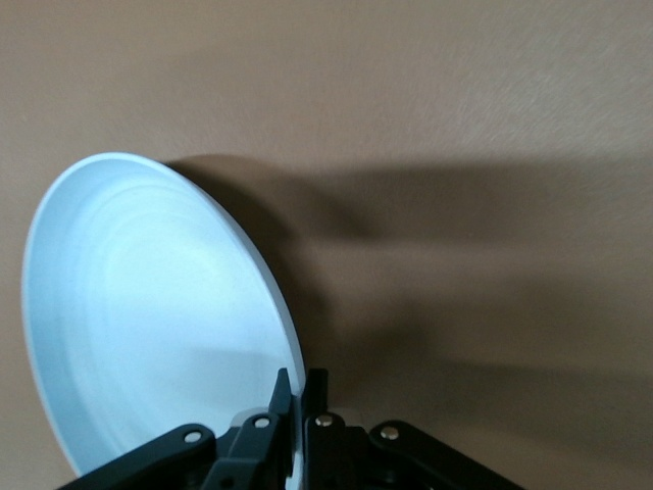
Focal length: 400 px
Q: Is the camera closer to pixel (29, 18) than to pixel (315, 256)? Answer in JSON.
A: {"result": false}
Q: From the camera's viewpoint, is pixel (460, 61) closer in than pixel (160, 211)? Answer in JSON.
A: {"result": true}
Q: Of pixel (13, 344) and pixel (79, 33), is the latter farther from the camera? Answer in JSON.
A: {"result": false}
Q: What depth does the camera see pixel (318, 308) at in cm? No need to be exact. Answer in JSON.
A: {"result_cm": 17}
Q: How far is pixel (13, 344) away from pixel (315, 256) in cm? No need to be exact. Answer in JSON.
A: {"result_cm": 25}
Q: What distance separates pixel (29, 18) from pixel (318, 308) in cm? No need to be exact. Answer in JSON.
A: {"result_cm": 22}
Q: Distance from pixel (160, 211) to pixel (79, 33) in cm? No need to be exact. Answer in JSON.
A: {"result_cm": 10}
